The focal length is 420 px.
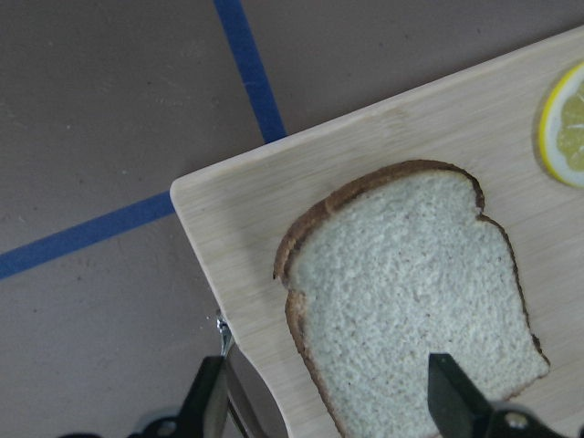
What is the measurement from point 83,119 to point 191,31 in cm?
5.5

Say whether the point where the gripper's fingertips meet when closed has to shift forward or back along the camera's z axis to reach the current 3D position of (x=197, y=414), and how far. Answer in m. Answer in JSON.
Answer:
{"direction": "back", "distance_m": 0.047}

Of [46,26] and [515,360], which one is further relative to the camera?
[515,360]

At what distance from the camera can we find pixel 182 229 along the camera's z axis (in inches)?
7.34

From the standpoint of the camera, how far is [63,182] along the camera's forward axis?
0.172 meters

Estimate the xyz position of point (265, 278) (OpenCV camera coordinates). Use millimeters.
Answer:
(-12, 26, 185)

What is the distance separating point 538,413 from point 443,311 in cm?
11.0

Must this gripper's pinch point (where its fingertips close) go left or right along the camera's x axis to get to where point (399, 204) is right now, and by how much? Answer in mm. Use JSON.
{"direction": "right", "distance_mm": 31}

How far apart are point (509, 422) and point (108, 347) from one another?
16.6 cm

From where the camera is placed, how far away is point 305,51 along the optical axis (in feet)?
0.575

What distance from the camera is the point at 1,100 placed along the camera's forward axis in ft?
0.526

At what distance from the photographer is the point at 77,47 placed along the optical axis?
0.160 metres

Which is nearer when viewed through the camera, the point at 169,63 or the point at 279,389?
the point at 169,63

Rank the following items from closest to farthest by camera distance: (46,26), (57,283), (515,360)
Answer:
(46,26) < (57,283) < (515,360)

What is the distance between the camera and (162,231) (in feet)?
0.607

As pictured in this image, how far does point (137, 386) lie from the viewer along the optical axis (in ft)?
0.668

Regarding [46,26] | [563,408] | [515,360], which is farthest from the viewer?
[563,408]

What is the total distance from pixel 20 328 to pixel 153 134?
10.5 centimetres

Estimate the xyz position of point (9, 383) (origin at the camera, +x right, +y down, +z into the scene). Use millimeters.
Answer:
(-129, 75, 192)

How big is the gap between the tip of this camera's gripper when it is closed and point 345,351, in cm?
3.1

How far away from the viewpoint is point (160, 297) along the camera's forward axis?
7.61 inches

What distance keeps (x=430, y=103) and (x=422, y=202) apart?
4.1 cm

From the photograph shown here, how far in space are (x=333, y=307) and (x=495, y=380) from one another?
9.5 cm

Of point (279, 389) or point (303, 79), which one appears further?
point (279, 389)

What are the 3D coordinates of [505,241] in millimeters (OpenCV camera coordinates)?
(92, 10, 184)

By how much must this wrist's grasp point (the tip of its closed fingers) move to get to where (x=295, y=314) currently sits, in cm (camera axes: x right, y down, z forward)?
(-1.1, -1.7, 2.0)

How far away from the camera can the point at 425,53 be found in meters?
0.184
